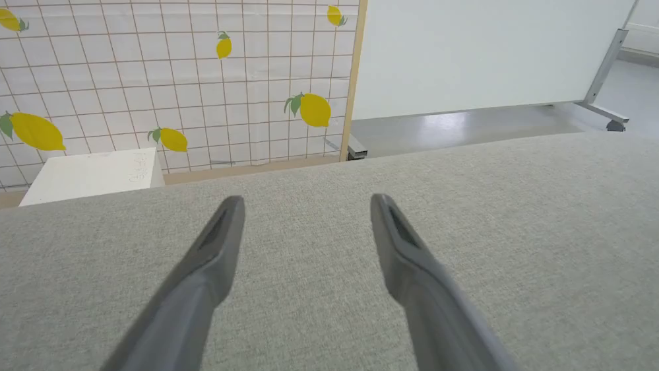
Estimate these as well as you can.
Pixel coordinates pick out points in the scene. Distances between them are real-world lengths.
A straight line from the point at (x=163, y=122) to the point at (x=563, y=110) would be 1588 millimetres long.
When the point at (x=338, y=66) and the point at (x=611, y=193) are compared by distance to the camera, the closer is the point at (x=611, y=193).
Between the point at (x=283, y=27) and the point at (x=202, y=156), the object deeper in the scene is the point at (x=202, y=156).
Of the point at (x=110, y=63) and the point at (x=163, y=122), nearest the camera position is the point at (x=110, y=63).
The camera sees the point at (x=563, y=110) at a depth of 1459 millimetres.
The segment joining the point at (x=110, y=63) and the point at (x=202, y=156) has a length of 269 millimetres.
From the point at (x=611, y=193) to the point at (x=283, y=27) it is 594 millimetres.
